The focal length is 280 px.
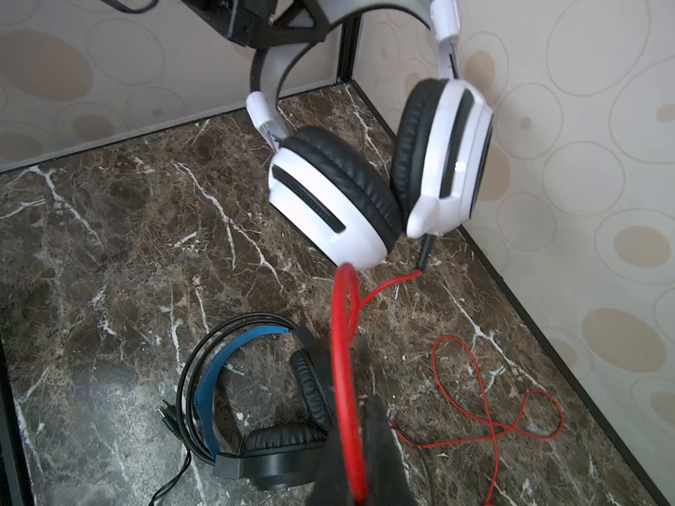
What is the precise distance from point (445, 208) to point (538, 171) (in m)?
0.371

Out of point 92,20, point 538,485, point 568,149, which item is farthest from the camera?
point 92,20

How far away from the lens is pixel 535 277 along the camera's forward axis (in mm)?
500

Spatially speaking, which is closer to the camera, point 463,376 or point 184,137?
point 463,376

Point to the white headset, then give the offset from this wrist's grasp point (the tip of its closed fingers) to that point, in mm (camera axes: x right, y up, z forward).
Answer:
[329,197], offset (-11, 78, 65)

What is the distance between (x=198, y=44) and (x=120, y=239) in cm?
35.8

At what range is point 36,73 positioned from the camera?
1.551 feet

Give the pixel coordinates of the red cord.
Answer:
(345, 350)

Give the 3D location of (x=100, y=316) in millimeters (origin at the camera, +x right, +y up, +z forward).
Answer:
(-334, -85, 435)

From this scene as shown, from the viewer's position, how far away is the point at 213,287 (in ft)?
1.535

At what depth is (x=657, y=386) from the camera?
0.388m

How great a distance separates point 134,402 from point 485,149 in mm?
490

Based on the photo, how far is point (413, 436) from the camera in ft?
1.360

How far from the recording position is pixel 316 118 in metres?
0.638

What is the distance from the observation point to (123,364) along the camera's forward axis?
41.5cm

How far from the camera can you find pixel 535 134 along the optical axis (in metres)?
0.406

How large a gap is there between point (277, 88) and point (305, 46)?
0.153ft

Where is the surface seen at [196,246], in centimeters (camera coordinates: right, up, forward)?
(-23.0, 1.1, 49.1)

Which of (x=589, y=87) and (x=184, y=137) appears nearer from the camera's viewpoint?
(x=589, y=87)
